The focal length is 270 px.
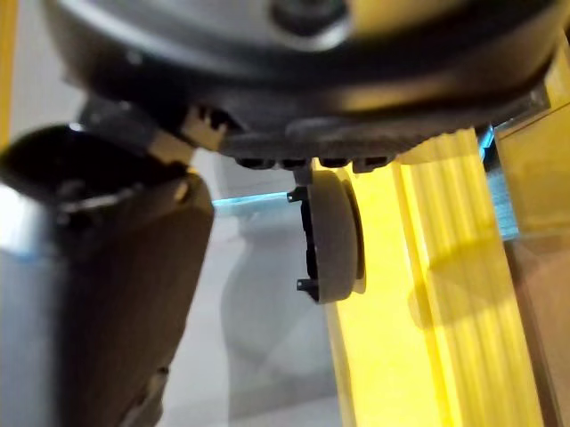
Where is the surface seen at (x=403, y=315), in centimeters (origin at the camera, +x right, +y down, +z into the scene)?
(6.6, 5.5, 15.8)

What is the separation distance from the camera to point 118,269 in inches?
1.78

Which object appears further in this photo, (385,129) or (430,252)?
(430,252)

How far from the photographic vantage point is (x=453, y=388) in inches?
5.05

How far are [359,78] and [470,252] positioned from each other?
0.12m

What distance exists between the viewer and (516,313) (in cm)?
12.9

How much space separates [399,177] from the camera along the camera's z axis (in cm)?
15.0

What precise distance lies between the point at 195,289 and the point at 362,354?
0.696 ft

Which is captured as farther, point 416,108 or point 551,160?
point 551,160

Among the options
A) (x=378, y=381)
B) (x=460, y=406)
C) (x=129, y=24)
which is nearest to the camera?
(x=129, y=24)

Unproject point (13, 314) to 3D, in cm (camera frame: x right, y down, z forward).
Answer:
(-4.3, 1.4, 4.1)

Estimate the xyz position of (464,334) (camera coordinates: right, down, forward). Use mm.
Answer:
(83, 54, 129)

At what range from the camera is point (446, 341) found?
0.13 m

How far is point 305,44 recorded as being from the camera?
0.04 m

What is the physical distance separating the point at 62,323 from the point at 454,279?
0.485 feet

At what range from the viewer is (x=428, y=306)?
0.450 ft

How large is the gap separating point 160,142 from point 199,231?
2.2 centimetres

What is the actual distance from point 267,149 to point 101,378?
5.5 centimetres

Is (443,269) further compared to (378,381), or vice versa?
(378,381)

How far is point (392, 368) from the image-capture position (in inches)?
6.95

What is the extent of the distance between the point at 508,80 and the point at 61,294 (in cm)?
8.4

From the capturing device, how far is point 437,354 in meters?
0.14

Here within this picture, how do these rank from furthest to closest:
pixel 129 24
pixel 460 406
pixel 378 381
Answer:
pixel 378 381 → pixel 460 406 → pixel 129 24
